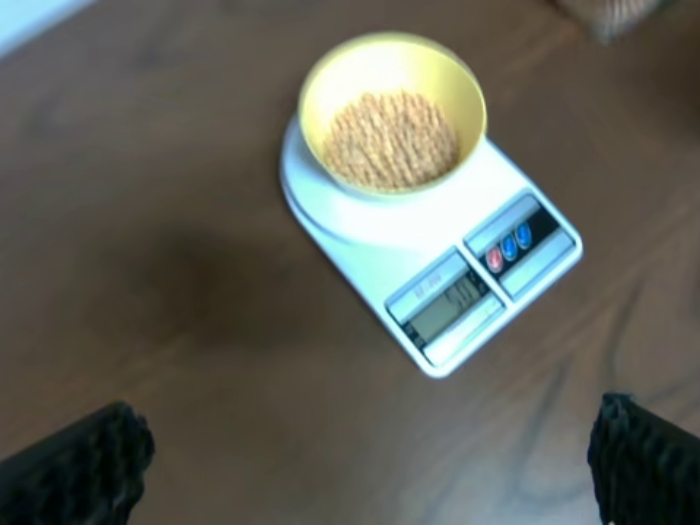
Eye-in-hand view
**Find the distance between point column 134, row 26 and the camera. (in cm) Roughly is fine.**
45 centimetres, roughly.

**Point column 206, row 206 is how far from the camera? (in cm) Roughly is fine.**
Its depth is about 38 centimetres.

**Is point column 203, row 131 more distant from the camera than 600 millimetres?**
No.

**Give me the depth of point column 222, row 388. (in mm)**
Approximately 331 millimetres.

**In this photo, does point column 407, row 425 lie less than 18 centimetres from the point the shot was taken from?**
No.

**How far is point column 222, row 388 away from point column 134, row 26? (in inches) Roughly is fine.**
Approximately 14 inches.

